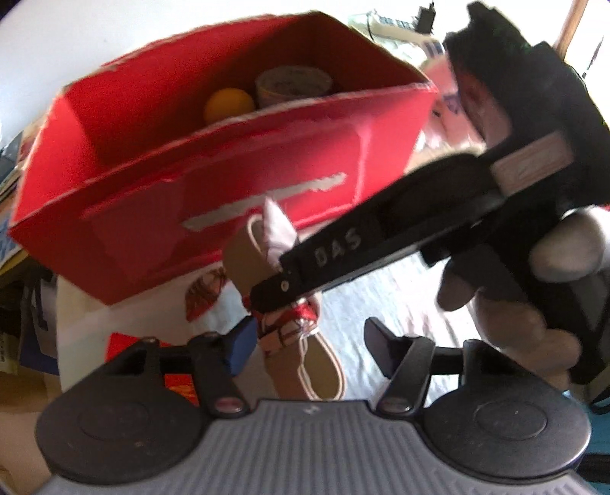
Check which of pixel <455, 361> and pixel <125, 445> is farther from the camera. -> pixel <455, 361>
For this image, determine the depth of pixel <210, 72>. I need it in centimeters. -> 24.6
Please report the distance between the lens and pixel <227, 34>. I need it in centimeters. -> 21.5
